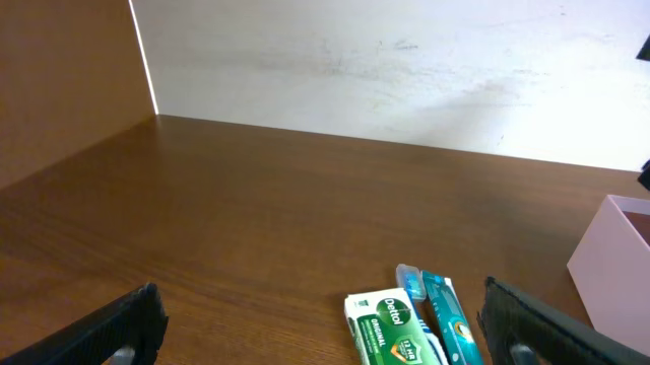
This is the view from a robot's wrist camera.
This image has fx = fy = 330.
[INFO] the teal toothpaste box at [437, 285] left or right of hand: Right
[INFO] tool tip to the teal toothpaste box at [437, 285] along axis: 0.16 m
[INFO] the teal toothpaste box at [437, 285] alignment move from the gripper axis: Right 0.10 m; down 0.15 m
